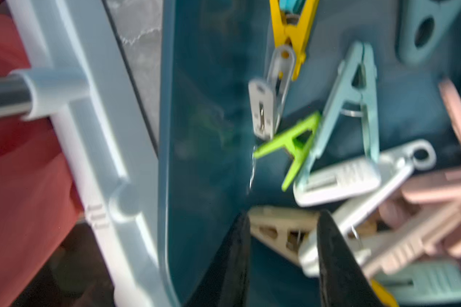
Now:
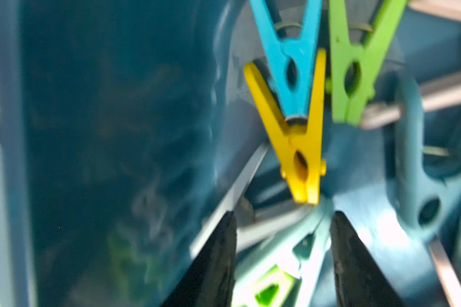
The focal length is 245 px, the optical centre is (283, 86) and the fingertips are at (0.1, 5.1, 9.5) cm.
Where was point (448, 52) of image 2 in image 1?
out of view
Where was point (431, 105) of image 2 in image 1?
out of view
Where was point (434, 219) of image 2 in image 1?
[429, 39]
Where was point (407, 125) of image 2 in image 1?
out of view
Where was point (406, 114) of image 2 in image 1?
out of view
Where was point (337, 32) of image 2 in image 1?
out of view
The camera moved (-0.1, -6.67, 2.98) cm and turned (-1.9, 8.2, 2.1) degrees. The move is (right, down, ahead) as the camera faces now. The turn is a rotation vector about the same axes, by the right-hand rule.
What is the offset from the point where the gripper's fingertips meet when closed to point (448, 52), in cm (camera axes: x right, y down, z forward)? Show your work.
In image 1: out of view, so can't triangulate
Estimated depth ≈ 8.7 cm
Right of the camera = (x − centre x) × depth / focal length = (448 − 283) × 8.7 / 245 = 5.9 cm
Down from the camera = (y − centre y) × depth / focal length = (52 − 86) × 8.7 / 245 = -1.2 cm
From the fingertips = (right, down, depth) − fingertips = (5.9, -1.2, 8.7) − (0.1, 5.1, 9.5) = (5.8, -6.3, -0.8) cm
If I closed now, would that point be between the fingertips? no
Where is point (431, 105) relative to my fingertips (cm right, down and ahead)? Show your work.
In image 1: out of view, so can't triangulate
Estimated depth ≈ 8.1 cm
Right of the camera = (x − centre x) × depth / focal length = (431 − 283) × 8.1 / 245 = 4.9 cm
Down from the camera = (y − centre y) × depth / focal length = (105 − 86) × 8.1 / 245 = 0.6 cm
From the fingertips = (right, down, depth) − fingertips = (4.9, 0.6, 8.1) − (0.1, 5.1, 9.5) = (4.8, -4.5, -1.4) cm
If I closed now, would that point be between the fingertips? no
